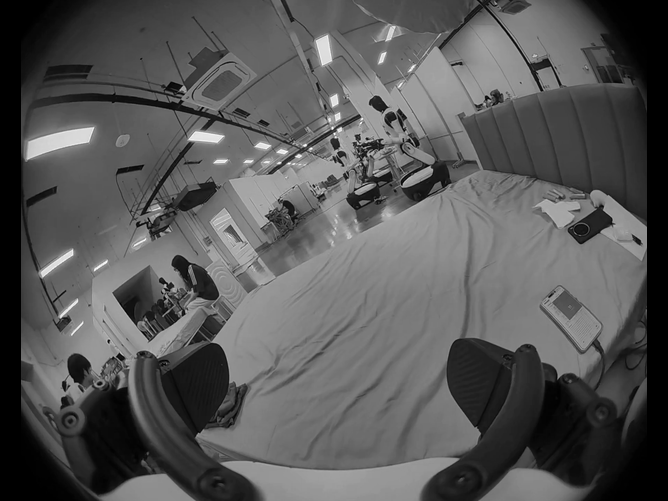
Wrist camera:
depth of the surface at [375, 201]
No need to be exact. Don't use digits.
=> Three hundred sixty-three centimetres
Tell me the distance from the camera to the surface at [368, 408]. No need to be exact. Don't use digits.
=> Twenty-nine centimetres
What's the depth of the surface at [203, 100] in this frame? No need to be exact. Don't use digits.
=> Two hundred thirteen centimetres
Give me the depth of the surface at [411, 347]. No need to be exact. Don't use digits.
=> Thirty-seven centimetres
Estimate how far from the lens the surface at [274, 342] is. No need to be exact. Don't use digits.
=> Sixty-seven centimetres
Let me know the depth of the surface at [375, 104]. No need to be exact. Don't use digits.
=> Two hundred fourteen centimetres
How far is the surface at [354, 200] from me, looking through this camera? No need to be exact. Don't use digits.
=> Three hundred ninety-eight centimetres
